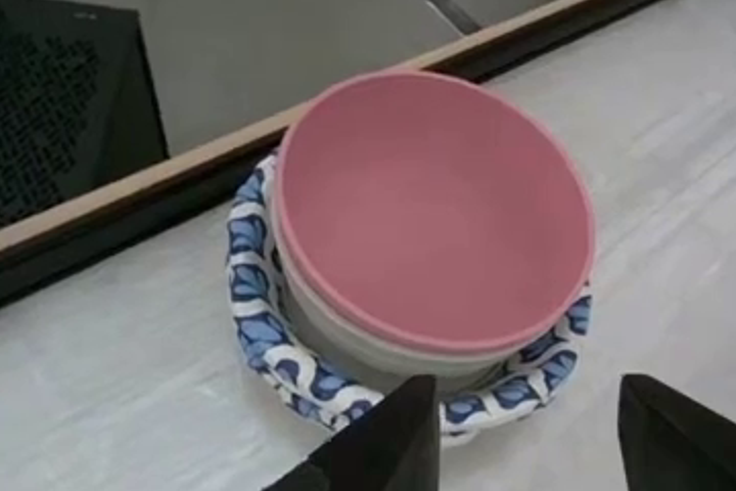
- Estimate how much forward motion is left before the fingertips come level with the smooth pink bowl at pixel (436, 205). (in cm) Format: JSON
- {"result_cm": 23.3}
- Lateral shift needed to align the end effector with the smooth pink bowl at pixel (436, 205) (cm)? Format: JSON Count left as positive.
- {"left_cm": 2.7}
